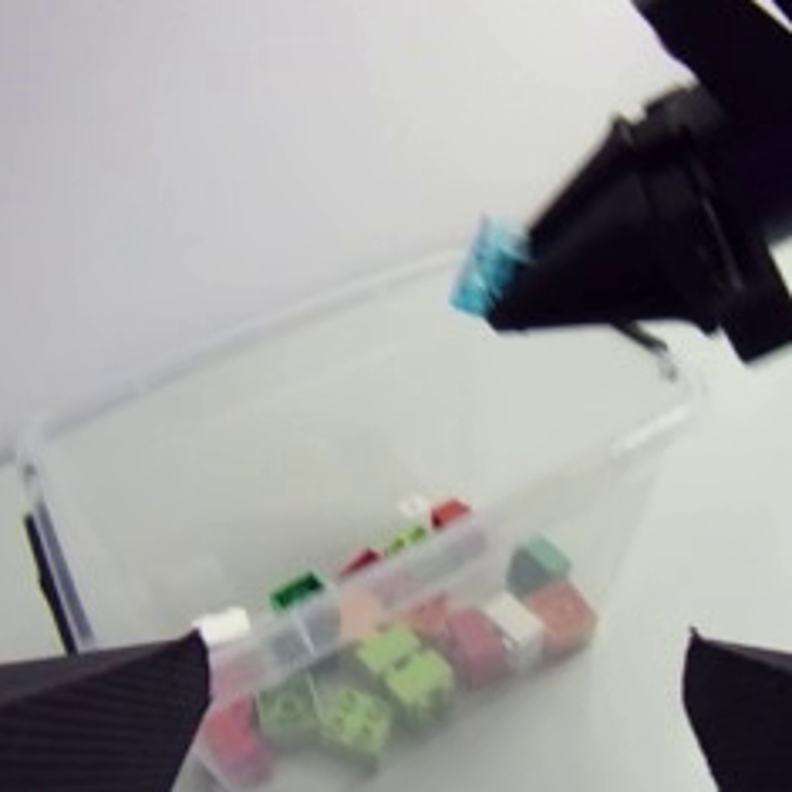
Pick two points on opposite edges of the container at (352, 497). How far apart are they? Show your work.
True size ~ 24.7 cm
Opposite edges: (295, 311), (480, 727)
Apparent size = sqrt((480 - 295)**2 + (727 - 311)**2) = 455 px
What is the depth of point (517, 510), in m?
0.279
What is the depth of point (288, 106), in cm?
60.8
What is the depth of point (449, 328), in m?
0.447
